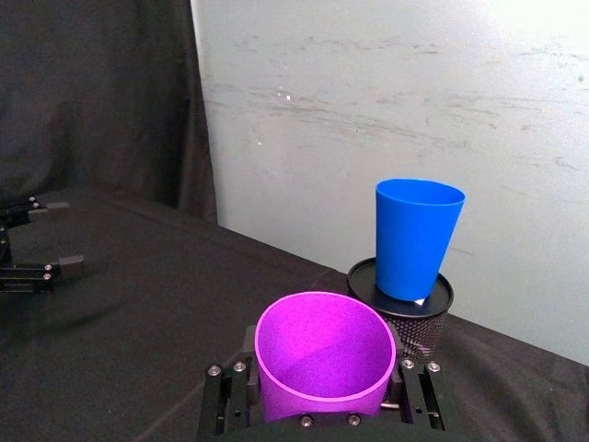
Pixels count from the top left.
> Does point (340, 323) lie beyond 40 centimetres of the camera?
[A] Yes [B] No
B
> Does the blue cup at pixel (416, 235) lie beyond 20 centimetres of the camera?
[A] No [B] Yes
B
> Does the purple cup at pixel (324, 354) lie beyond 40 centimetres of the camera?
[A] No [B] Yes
A
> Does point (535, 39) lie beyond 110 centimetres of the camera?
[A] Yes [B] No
B
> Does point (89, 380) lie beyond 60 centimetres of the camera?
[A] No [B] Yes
A
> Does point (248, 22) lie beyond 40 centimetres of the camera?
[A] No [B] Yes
B
